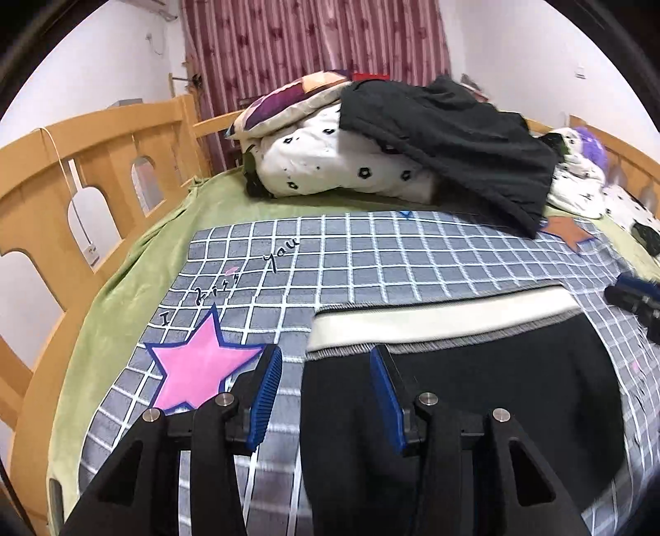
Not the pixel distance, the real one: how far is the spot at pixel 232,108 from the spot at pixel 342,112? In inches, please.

That's roughly 75.0 in.

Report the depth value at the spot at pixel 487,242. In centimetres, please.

Roughly 37.6 cm from the viewpoint.

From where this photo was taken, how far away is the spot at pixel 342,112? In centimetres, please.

Roughly 40.8 cm from the viewpoint.

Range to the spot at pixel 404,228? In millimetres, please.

It's 411 mm away.

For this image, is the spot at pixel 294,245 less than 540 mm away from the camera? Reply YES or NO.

YES

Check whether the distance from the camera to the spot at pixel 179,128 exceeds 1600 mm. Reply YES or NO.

NO

